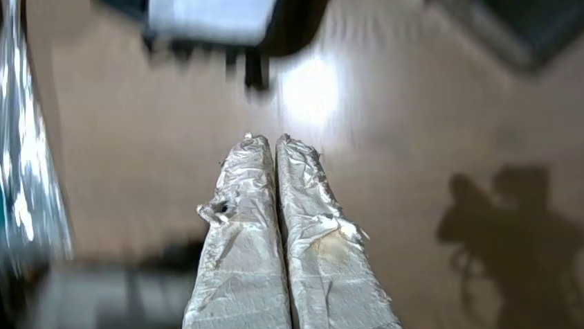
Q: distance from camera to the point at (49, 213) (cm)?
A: 86.9
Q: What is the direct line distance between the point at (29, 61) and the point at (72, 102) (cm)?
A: 13.4
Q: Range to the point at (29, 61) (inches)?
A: 34.4
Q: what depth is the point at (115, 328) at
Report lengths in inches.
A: 23.2
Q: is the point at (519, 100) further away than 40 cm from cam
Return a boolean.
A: true
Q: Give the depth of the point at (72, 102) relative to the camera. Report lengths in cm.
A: 86.9
